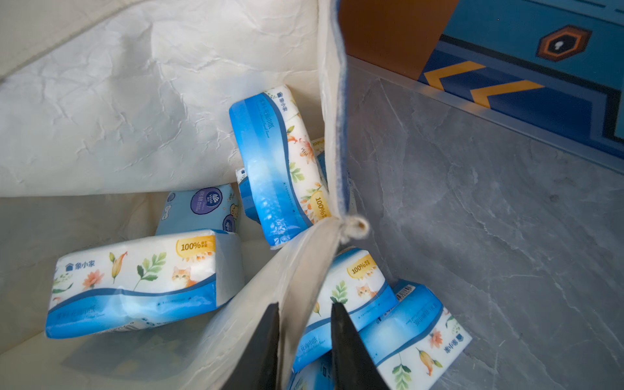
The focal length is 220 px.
Operator: Suppose a depth sensor read the blue pack near (206, 207) as exactly as far away as the tissue pack near (150, 282), and the reading for the tissue pack near (150, 282) was accurate. Was the reading for the blue pack near (206, 207) too low or too high? Format: JSON
Robot: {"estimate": "too low"}
Operator: For which would a laser rangefinder at the camera measure a longer light flight time: the tissue pack near (150, 282) or the blue pack near (206, 207)? Format: JSON
Robot: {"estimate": "the blue pack"}
Operator: If you were moving the blue pack near (206, 207) instead, would you move it right or left, as the camera sees it, to put it dead centre? Format: JSON
Robot: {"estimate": "right"}
Operator: If this image were spun half a turn, would the gripper appear left of the blue pack near (206, 207)? Format: JSON
Robot: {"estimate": "yes"}
Operator: If the tissue pack near (150, 282) were moved across to the opposite side of the gripper, which way would it go in the image, left or right? Format: JSON
Robot: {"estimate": "right"}
